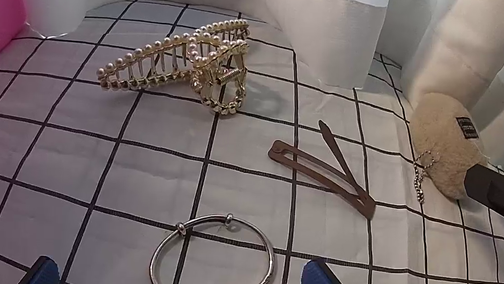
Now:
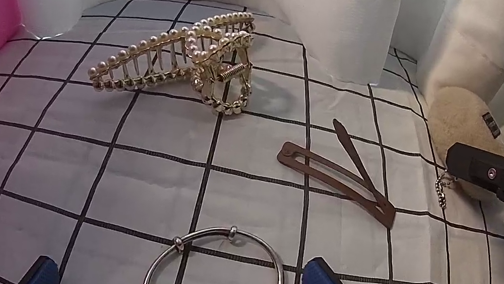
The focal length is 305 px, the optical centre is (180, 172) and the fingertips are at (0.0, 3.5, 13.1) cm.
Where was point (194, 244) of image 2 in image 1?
[194, 229]
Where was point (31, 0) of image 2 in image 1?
[38, 1]
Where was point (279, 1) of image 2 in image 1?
[273, 9]
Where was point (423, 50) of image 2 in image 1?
[409, 57]
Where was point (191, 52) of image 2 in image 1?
[192, 57]
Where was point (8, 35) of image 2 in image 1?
[13, 33]
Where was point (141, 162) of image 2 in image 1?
[145, 156]
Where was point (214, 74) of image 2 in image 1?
[213, 77]
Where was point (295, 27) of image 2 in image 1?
[287, 34]
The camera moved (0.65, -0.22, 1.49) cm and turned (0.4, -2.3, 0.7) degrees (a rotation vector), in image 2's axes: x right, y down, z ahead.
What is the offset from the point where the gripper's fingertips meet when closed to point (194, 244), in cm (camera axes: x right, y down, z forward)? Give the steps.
Match in image 1: (194, 229)
Lens distortion: small
With the camera's turn undone = (194, 229) rotated by (-0.4, 2.3, -0.7) degrees = (207, 231)
Disparity in x = 207 - 194 = 13 px
Pixels from centre = 207 - 180 = 27 px
Depth = (focal length * move right - pixels from centre * move ahead) / disparity = (305 * 0.65 - 27 * 1.49) / 13 = (198.25 - 40.23) / 13 = 158.02 / 13 = 12.2 cm
Right of the camera = (x - centre x) * depth / focal length = (194 - 180) * 12.2 / 305 = 0.6 cm
Down from the camera = (y - centre y) * depth / focal length = (244 - 172) * 12.2 / 305 = 2.9 cm
Offset = (right, down, depth) - fingertips = (0.6, 2.9, 12.2) - (0.0, 3.5, 13.1) = (0.6, -0.6, -0.9) cm
Is that point where the fingertips would close? yes
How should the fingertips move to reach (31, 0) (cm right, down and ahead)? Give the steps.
Match in image 1: (38, 1)
Lens distortion: too large to triangulate
Estimated depth ~ 17.4 cm
Right of the camera ~ -10.6 cm
Down from the camera ~ -12.3 cm
Offset = (right, down, depth) - fingertips = (-10.6, -12.3, 17.4) - (0.0, 3.5, 13.1) = (-10.6, -15.8, 4.3) cm
Is that point where the fingertips would close? no
